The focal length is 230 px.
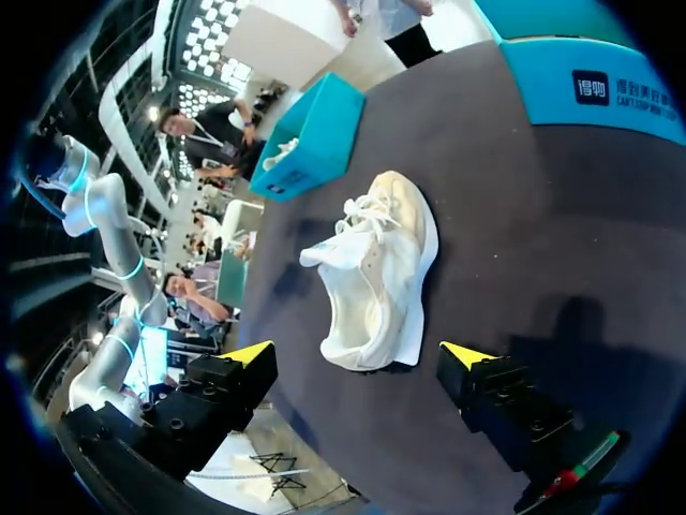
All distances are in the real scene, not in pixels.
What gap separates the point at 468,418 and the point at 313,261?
0.203 m

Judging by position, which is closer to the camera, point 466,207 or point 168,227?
point 466,207

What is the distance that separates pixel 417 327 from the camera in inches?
10.76

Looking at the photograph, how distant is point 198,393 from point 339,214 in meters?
0.452

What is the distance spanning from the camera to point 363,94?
54.7 cm

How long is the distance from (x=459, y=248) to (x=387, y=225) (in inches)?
3.91

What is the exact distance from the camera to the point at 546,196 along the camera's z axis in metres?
0.191

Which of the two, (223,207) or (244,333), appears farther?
(223,207)

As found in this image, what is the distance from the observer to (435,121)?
336mm

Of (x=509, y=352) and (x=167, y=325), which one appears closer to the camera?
(x=509, y=352)

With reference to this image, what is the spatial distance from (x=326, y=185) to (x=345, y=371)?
1.450 ft

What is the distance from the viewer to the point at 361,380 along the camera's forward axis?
336mm

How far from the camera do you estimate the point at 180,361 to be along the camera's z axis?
3.106 meters

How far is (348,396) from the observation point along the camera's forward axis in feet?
1.135

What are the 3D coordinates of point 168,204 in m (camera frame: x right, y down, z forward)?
(-5.513, -1.733, 4.694)

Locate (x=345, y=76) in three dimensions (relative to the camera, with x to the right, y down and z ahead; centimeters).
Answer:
(-19.0, -291.7, 262.7)

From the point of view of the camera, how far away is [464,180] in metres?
0.281

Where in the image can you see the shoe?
(375,269)
